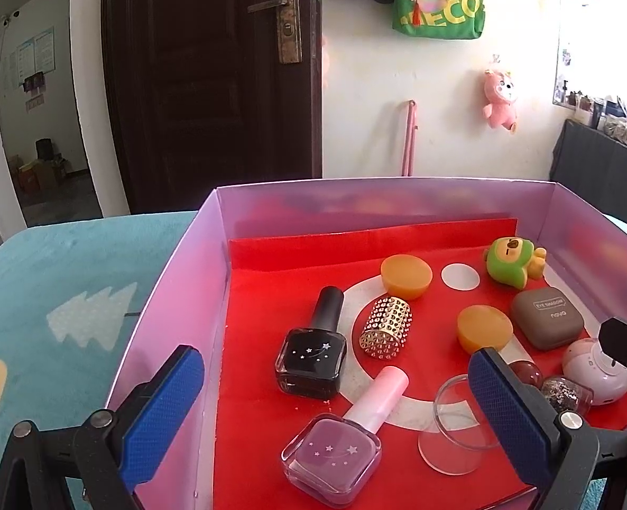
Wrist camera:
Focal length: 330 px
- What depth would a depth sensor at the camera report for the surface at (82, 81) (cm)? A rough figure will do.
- 94cm
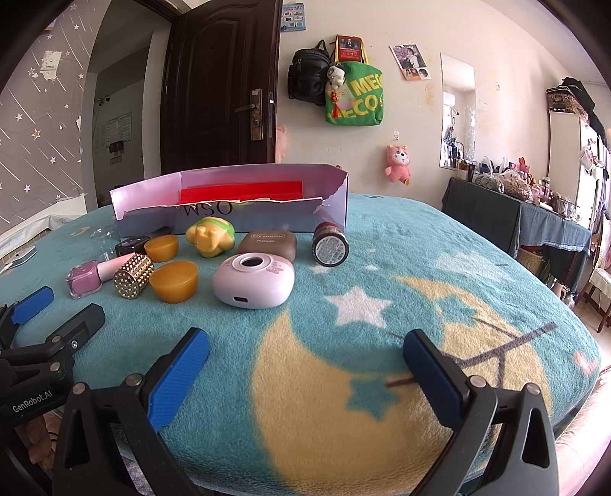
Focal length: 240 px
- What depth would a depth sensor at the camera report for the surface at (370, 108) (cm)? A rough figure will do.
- 101cm
